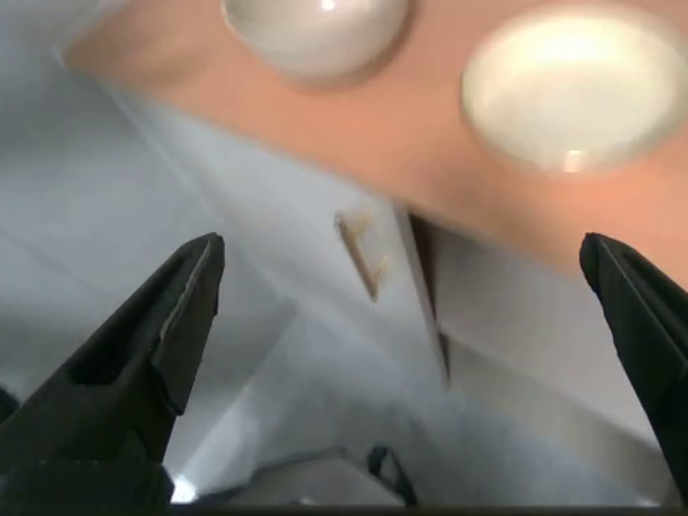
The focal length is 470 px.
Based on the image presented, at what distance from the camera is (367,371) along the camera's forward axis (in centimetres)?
103.7

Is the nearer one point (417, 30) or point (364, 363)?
point (417, 30)

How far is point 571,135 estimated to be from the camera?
0.304 meters

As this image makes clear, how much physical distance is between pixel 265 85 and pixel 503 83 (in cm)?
20.5

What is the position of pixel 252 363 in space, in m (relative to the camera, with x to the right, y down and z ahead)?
(-0.201, 0.236, 1.072)

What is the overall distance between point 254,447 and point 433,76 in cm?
90.6

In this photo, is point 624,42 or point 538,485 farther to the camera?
point 538,485

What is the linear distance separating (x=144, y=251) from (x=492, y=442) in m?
0.710

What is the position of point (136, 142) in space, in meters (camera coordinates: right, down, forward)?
(-0.268, -0.150, 0.630)

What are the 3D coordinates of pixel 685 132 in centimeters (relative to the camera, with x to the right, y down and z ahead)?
(21.9, -8.0, 28.8)

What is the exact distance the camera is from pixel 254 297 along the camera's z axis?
38.37 inches

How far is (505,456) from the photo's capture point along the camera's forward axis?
0.875 metres

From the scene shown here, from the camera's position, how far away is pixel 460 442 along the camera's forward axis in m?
0.913

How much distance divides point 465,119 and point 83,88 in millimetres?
454

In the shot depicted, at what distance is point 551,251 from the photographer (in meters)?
0.262

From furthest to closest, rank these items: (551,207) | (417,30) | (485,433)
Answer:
(485,433) → (417,30) → (551,207)

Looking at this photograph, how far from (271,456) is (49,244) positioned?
25.01 inches

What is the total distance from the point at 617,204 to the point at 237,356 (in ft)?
2.910

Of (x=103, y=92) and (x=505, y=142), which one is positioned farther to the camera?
(x=103, y=92)

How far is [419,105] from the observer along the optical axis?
36.0 cm

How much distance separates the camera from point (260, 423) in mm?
1055

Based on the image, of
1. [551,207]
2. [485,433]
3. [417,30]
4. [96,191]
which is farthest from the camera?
[485,433]

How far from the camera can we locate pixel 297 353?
1.111 m
